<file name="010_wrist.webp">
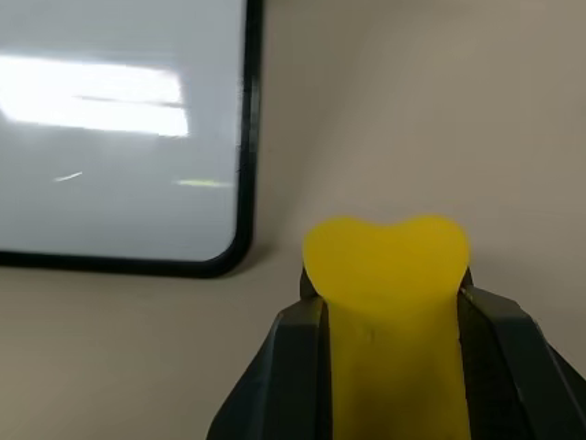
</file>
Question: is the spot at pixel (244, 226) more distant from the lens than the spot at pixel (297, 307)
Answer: Yes.

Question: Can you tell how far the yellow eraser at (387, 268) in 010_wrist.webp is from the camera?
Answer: 9.5 centimetres.

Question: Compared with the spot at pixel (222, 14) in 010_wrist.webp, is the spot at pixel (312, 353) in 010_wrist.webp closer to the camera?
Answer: Yes.

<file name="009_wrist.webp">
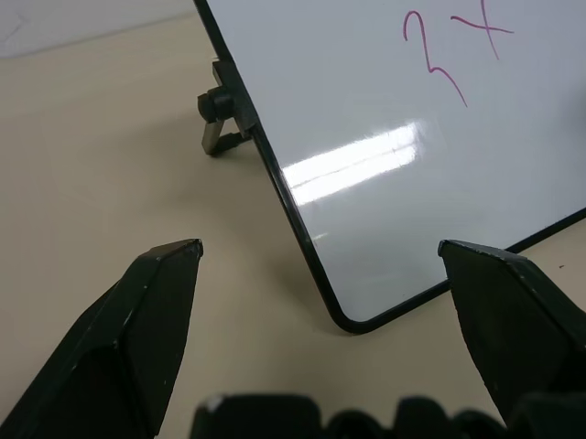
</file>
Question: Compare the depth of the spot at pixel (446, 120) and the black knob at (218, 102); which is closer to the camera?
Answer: The black knob at (218, 102).

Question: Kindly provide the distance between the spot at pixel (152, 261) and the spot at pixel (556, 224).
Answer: 18.5 centimetres.

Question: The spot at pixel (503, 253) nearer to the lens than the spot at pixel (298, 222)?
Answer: Yes.

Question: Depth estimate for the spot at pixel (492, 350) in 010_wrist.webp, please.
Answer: 7.4 centimetres.

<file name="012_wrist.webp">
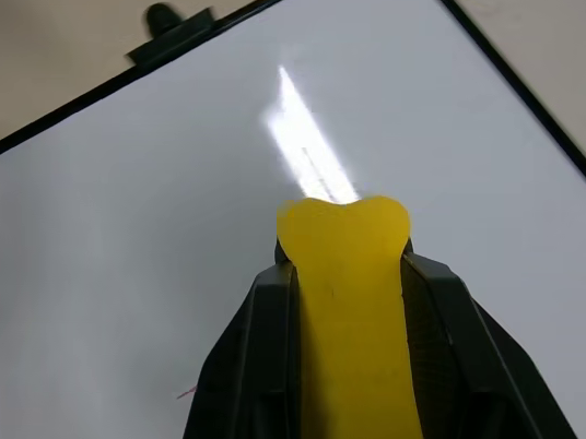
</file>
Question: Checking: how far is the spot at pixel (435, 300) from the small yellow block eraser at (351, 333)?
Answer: 2.1 centimetres.

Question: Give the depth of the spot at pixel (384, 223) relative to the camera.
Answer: 10.1 centimetres.

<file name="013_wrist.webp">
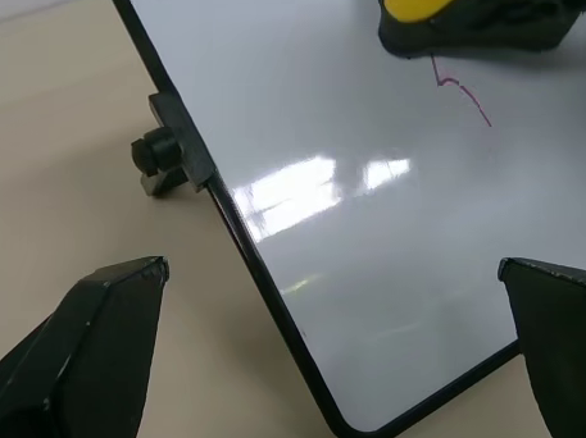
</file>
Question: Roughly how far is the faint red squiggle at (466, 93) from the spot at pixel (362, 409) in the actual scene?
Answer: 11.5 centimetres.

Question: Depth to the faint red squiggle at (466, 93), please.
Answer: 18.1 centimetres.

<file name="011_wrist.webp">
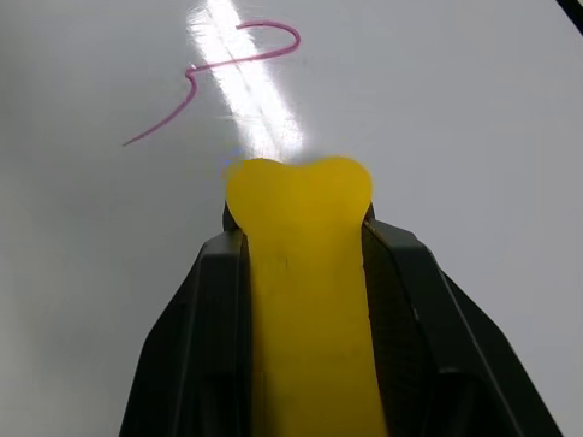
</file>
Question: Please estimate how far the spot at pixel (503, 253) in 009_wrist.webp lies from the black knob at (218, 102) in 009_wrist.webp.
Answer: 10.4 centimetres.

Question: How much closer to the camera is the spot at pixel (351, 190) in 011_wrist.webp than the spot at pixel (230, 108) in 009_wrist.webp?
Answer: 3.5 centimetres.

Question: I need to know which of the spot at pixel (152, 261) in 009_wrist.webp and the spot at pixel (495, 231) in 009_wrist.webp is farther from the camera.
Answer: The spot at pixel (495, 231) in 009_wrist.webp.

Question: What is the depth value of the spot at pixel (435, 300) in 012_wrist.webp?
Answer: 7.5 centimetres.

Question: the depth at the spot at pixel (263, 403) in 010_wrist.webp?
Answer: 6.6 centimetres.

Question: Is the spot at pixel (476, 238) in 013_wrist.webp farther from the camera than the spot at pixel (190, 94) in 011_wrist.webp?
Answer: Yes.

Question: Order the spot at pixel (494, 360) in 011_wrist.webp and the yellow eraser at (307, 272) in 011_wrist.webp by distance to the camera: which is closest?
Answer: The spot at pixel (494, 360) in 011_wrist.webp.

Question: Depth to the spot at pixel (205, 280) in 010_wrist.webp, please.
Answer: 11.5 centimetres.

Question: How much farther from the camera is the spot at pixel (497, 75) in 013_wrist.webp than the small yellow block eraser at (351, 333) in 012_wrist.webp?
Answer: 9.7 centimetres.

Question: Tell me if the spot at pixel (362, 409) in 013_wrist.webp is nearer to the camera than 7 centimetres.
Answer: No.

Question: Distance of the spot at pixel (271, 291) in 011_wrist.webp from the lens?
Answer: 8.9 centimetres.

